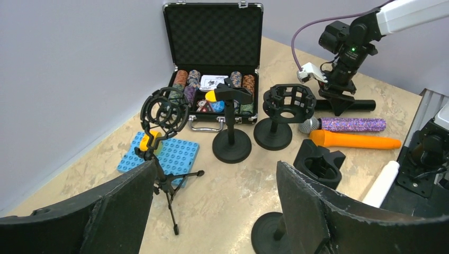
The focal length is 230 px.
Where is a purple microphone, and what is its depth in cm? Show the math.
Position in the image: (335, 124)
Edge pixels: (298, 125), (385, 123)
Size in the image = √((385 - 298)² + (125 - 123)²) = 87 px
Physical size ≈ 24.0 cm
Depth = focal length · physical size / size in the image = 230 · 24.0 / 87 = 63.4 cm
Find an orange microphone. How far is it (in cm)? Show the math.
Position in the image: (324, 138)
Edge pixels: (309, 136), (400, 147)
Size in the image = √((400 - 309)² + (147 - 136)²) = 92 px
Physical size ≈ 24.2 cm
Depth = focal length · physical size / size in the image = 230 · 24.2 / 92 = 60.5 cm
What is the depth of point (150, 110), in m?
0.42
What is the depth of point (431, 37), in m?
0.64
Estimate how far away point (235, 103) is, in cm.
69.9
